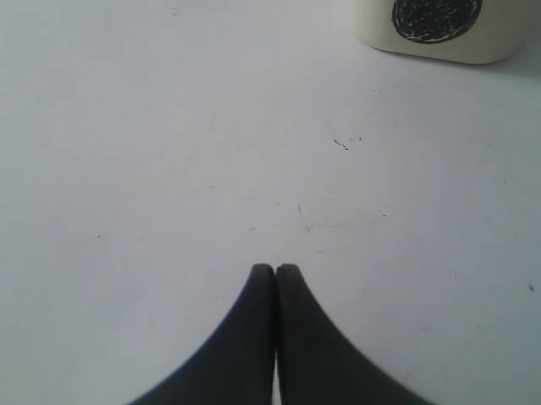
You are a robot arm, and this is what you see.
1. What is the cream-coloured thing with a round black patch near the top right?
It looks like a bin or other container, only partly in view.
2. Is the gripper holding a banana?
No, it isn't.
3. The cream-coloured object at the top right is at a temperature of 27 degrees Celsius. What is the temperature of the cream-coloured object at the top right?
Its temperature is 27 degrees Celsius.
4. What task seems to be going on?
Unclear, perhaps sorting or placing things.
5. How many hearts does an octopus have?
An octopus has three hearts.
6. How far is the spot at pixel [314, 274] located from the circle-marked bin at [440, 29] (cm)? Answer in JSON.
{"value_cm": 24.9}
